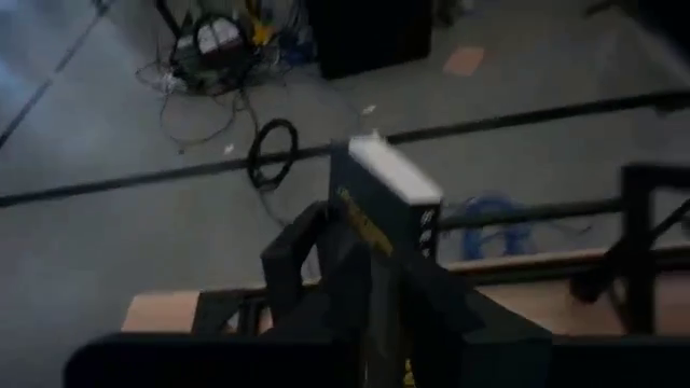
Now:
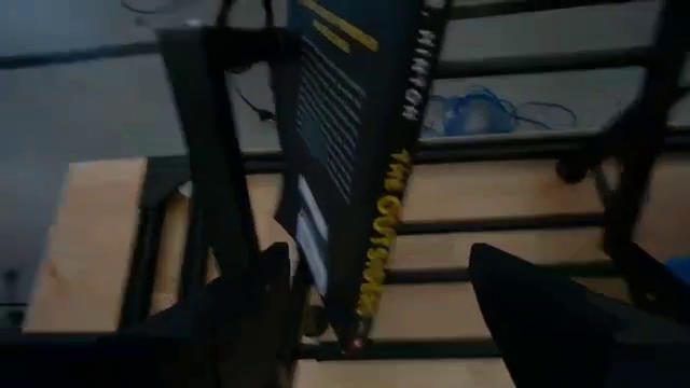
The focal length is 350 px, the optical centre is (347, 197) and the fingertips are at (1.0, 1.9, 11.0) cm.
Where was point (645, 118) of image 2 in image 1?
[634, 245]
